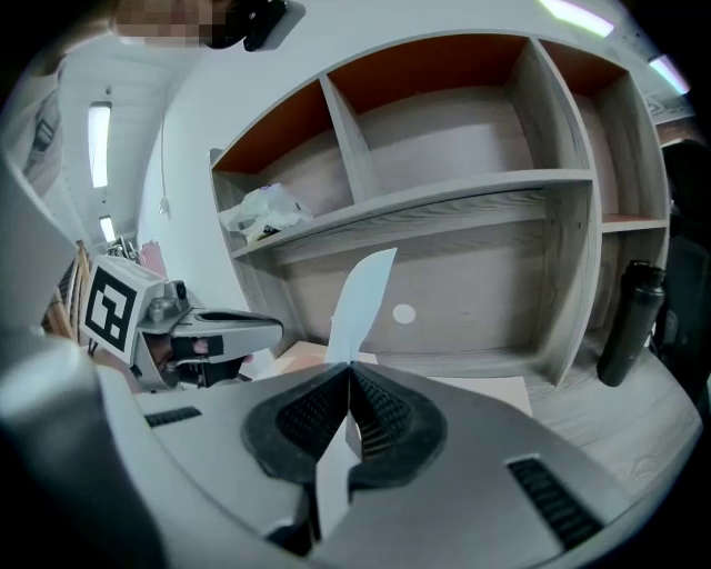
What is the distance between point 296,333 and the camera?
0.465 metres

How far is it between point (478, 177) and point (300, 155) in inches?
14.50

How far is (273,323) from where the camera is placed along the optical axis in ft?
0.532

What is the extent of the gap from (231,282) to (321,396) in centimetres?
73.7

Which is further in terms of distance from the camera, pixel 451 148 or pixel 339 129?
pixel 451 148

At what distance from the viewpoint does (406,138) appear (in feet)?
0.806

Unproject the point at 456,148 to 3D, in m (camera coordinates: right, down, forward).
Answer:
(0.177, -0.235, 0.221)

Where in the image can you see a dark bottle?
(627, 323)

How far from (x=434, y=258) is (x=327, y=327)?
0.330m

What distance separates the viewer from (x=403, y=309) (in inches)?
14.07

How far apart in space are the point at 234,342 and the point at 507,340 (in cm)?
47.8

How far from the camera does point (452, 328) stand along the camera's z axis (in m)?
0.328

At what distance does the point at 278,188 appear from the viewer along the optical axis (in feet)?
0.855

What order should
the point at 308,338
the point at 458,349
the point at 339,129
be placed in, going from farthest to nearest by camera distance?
1. the point at 308,338
2. the point at 458,349
3. the point at 339,129

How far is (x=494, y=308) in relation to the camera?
27.9 cm

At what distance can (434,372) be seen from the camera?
0.312 metres

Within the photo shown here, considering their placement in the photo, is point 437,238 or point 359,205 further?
point 437,238

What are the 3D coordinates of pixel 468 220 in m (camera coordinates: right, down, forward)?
(0.191, -0.104, 0.243)
